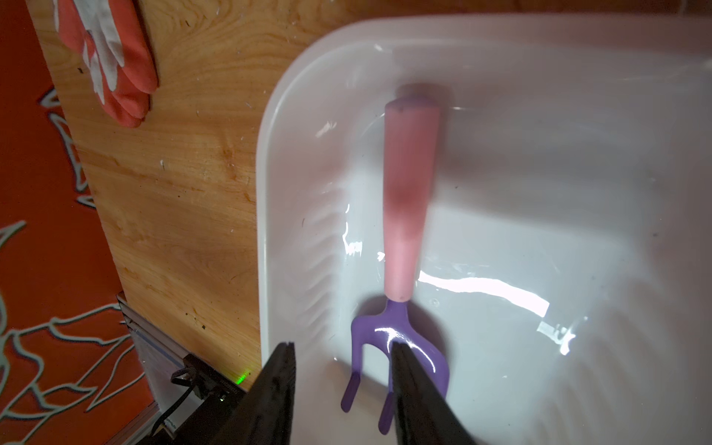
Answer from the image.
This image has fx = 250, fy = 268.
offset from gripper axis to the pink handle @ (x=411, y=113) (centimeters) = 2.6 to the right, 7.7 up
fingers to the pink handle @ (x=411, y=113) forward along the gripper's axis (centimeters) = 5.4
